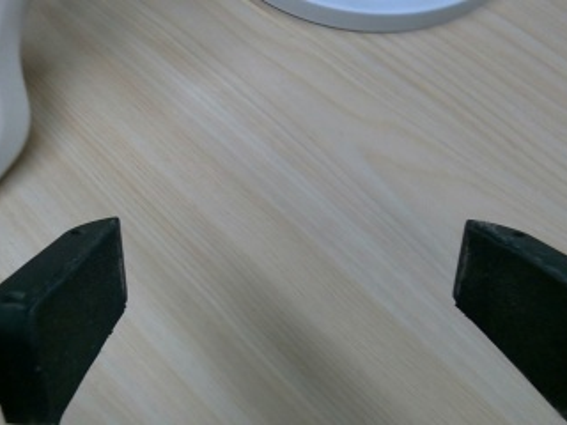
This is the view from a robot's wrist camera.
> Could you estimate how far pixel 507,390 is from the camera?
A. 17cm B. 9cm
A
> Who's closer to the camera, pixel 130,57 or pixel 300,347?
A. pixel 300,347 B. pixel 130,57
A
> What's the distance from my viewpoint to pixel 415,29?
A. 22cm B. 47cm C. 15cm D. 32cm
A
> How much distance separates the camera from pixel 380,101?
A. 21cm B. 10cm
A
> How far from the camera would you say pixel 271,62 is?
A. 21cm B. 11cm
A
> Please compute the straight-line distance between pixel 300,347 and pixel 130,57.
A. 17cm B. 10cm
A
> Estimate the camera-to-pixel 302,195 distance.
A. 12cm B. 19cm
B
